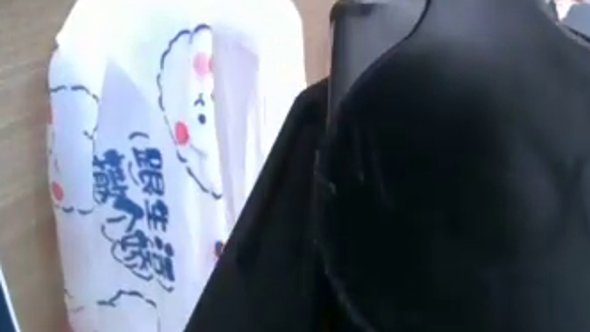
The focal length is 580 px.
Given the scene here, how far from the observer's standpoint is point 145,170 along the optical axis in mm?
377

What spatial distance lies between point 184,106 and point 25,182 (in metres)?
0.103

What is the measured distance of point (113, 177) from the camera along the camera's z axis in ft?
1.251

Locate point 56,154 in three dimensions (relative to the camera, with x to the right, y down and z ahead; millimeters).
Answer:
(-142, -8, 376)

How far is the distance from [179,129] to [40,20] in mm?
92

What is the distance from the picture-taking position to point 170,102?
1.147 feet

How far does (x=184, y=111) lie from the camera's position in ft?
1.143

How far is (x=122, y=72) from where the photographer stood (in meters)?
0.353

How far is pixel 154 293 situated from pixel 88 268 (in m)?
0.047

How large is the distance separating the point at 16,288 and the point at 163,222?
9.6 centimetres

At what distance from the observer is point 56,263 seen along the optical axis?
0.421 m

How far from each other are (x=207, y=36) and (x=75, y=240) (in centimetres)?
16.9

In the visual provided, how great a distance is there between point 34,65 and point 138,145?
7.1 cm

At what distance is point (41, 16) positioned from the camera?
33.1 centimetres

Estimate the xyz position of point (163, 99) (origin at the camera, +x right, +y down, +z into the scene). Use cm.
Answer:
(-7.5, -3.9, 35.1)

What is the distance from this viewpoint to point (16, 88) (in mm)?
333

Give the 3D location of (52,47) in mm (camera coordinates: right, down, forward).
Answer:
(-135, -67, 346)

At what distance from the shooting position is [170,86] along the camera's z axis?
0.347 meters
